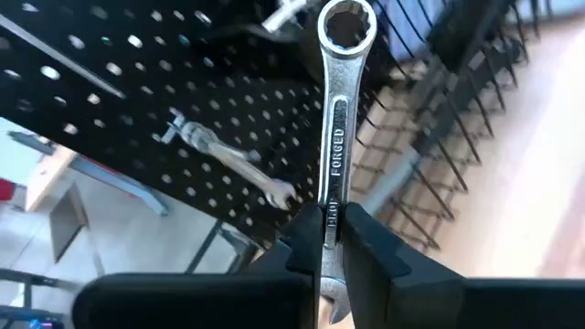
Q: Depth of the wrench near (339,137) from the viewer?
(A) 9 centimeters
(B) 44 centimeters
(C) 26 centimeters
(D) 16 centimeters
A: A
Q: Depth to point (437,143), please.
(A) 30 centimeters
(B) 15 centimeters
A: A
Q: How much further from the lens than point (455,15) is point (89,260)?
(A) 96 centimeters
(B) 202 centimeters
(C) 22 centimeters
(D) 46 centimeters
A: B
Q: how far is it the wrench near (339,137) to point (92,58)
(A) 91 centimeters
(B) 33 centimeters
(C) 20 centimeters
(D) 55 centimeters
A: C
Q: Which is closer to the camera if you compare point (92,58) and point (15,231)?
(A) point (92,58)
(B) point (15,231)
A: A
Q: what depth is point (172,160) at
(A) 38 centimeters
(B) 25 centimeters
(C) 58 centimeters
A: B
Q: Guess how far point (39,250) is from the lens.
(A) 433 centimeters
(B) 275 centimeters
A: B
